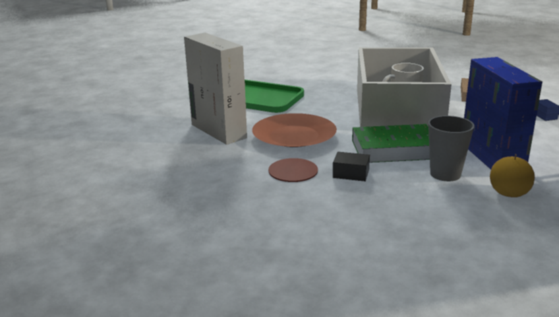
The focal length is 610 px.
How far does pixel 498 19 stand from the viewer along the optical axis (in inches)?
95.17

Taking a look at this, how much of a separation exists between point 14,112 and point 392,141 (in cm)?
98.9

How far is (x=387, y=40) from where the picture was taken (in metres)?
2.165

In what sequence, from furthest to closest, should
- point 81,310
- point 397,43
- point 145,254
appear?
point 397,43
point 145,254
point 81,310

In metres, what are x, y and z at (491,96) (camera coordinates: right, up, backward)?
(0.425, 0.125, -1.218)

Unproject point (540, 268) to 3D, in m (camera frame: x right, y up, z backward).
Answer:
(0.407, -0.171, -0.948)

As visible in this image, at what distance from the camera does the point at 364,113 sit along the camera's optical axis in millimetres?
1421

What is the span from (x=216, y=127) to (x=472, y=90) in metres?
0.572

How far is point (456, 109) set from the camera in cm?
155.8

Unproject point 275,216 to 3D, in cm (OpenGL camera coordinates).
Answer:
(-0.7, -10.6, -110.1)

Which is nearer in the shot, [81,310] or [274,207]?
[81,310]

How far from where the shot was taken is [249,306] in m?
0.881

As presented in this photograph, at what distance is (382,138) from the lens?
1321mm

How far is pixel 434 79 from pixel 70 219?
0.943 metres

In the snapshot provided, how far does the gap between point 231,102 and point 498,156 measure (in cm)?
57.7

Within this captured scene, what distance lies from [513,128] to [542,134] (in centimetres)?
27.4

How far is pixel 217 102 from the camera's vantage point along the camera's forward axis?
136.3cm

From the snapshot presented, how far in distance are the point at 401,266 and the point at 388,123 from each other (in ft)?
1.755

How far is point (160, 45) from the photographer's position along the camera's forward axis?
7.089 feet

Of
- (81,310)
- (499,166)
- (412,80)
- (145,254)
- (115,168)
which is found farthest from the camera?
(412,80)

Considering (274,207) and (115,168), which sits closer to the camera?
(274,207)

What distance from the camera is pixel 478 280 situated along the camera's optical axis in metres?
0.924
